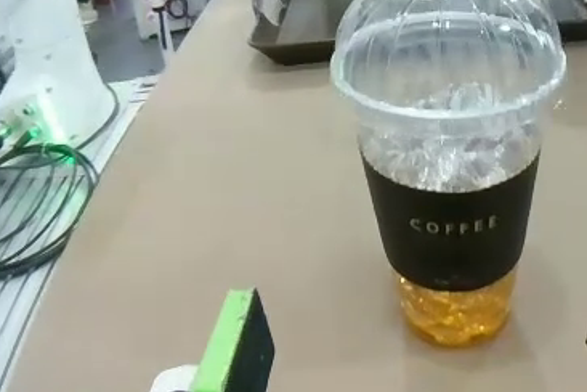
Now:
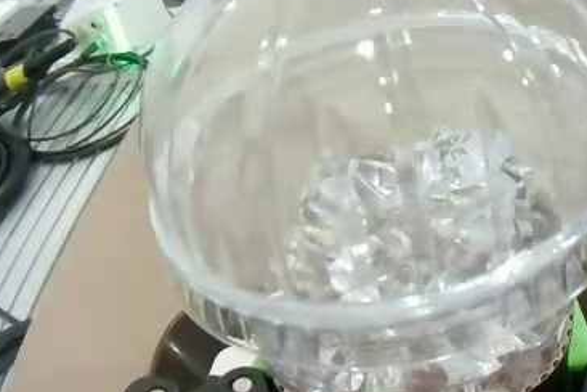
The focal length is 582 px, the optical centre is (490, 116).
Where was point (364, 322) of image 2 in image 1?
out of view
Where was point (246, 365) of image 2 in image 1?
on the gripper
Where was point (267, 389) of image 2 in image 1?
on the gripper
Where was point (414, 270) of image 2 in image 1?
out of view
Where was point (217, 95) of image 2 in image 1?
out of view
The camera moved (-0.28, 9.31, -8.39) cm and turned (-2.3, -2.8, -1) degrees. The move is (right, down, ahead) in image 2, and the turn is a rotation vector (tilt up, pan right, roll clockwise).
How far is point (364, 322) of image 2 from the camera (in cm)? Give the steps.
Same point in image 1: out of view, so can't triangulate
Depth by eye ≈ 7.2 cm
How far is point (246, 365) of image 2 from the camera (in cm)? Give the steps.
Same point in image 1: it moves with the camera, so can't triangulate
Depth by eye ≈ 9.4 cm
